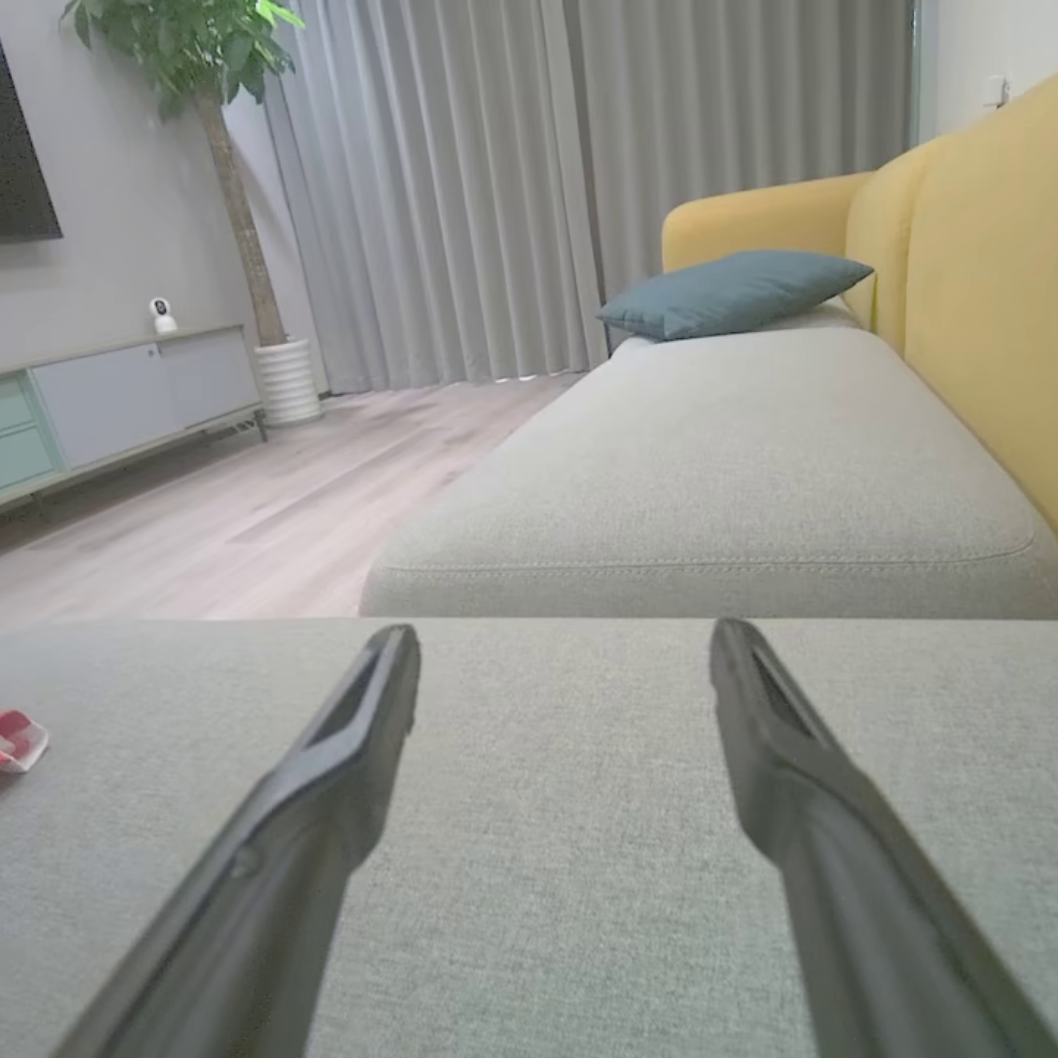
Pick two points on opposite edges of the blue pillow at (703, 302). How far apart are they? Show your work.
True size: about 52.6 cm
Edge pixels: (618, 327), (851, 260)
Apparent size = sqrt((851 - 618)^2 + (327 - 260)^2) = 242 px
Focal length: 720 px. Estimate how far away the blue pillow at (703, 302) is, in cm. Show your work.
Distance from the camera = focal length * true size / apparent size = 720 * 52.6 / 242 = 156.5 cm
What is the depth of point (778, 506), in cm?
54.7
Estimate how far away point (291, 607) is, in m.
1.415
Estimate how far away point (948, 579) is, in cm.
48.5
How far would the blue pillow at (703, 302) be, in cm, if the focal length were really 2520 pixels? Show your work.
Distance from the camera = focal length * true size / apparent size = 2520 * 52.6 / 242 = 547.7 cm
